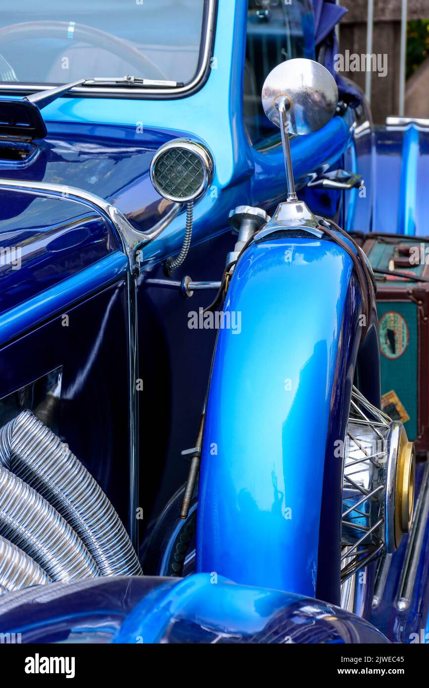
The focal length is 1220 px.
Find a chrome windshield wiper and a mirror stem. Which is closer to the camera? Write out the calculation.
Chrome windshield wiper: pixel (132, 82), depth ~ 255.3 cm
Mirror stem: pixel (287, 150), depth ~ 209.3 cm
Compare the depths: 209.3 < 255.3
Closer: mirror stem
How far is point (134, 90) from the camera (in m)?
2.554
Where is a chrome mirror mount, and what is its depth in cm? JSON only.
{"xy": [298, 104], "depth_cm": 212.4}
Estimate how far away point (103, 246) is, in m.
2.054
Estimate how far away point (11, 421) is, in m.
1.911
